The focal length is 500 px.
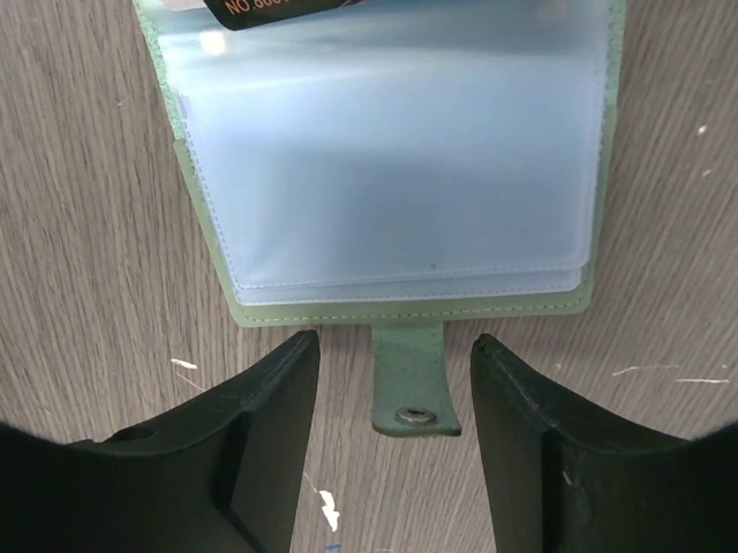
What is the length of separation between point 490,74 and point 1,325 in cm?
16.7

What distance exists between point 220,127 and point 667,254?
121 millimetres

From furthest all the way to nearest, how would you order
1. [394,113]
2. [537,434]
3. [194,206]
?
[194,206] → [394,113] → [537,434]

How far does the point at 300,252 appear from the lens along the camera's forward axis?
132mm

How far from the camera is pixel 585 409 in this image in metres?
0.084

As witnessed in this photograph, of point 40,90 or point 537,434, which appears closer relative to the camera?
point 537,434

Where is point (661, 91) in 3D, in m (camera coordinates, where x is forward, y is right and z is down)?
(0.111, 0.068, -0.043)

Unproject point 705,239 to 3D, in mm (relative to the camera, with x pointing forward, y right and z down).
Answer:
(129, 92, -10)

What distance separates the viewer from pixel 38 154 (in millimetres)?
134

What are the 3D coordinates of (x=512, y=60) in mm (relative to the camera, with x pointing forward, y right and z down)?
(104, 31, -46)

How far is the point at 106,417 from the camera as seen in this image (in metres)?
0.187

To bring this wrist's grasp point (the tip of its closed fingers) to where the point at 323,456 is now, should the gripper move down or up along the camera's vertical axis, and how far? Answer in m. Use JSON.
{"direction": "down", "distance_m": 0.048}

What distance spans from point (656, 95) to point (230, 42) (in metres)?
0.097

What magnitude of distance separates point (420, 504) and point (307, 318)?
104mm

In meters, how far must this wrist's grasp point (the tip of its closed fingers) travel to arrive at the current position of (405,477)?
0.073

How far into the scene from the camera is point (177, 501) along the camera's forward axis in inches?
2.25

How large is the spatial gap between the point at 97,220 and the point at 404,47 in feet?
0.316

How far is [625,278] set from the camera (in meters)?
0.138

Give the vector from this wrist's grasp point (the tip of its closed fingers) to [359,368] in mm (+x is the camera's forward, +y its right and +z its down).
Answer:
(15, -10, 10)

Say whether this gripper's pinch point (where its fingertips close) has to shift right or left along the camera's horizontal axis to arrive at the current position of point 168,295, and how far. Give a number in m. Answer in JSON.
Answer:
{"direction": "left", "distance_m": 0.067}

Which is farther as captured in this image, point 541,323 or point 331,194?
point 541,323

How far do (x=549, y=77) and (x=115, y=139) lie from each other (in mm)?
106

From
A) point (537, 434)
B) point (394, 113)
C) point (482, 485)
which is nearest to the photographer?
point (537, 434)

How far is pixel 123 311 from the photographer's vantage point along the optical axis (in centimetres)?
16.0

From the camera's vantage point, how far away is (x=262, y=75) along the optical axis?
0.111 meters

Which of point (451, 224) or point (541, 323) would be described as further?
point (541, 323)

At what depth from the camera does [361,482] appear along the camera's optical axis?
196mm
